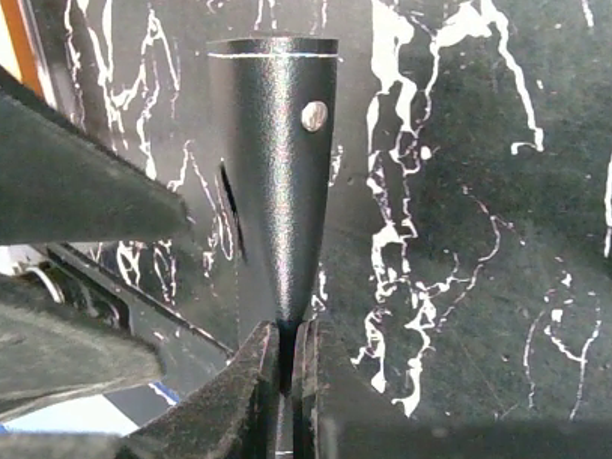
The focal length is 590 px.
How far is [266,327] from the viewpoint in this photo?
0.14 meters

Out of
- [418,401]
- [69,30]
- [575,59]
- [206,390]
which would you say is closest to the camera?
[206,390]

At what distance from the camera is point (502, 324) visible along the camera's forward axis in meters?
0.21

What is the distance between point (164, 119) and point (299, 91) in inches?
8.52

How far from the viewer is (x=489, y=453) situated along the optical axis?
3.2 cm

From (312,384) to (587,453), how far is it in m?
0.07

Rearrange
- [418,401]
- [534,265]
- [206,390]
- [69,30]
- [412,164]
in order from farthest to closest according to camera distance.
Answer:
[69,30] → [418,401] → [412,164] → [534,265] → [206,390]

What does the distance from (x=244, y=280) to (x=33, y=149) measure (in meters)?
0.09

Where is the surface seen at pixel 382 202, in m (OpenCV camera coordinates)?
(0.031, -0.011, 0.237)

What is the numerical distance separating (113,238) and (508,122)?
0.455ft

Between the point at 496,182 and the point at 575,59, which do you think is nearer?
the point at 575,59

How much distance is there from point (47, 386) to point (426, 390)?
0.508ft

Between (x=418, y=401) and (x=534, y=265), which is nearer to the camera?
(x=534, y=265)

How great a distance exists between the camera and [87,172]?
190 millimetres

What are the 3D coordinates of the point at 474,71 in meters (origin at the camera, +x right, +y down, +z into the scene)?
(0.056, -0.052, 0.196)

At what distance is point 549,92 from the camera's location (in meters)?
0.18

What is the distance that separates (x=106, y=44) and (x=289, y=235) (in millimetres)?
265

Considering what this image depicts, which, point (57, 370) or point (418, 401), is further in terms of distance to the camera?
point (418, 401)

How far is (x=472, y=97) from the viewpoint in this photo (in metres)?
0.20

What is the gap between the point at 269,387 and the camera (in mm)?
105

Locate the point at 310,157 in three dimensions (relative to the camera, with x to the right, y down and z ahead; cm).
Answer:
(0.1, -1.6, 13.3)

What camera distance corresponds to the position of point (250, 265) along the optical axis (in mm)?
144

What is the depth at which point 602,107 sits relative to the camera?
0.17 m
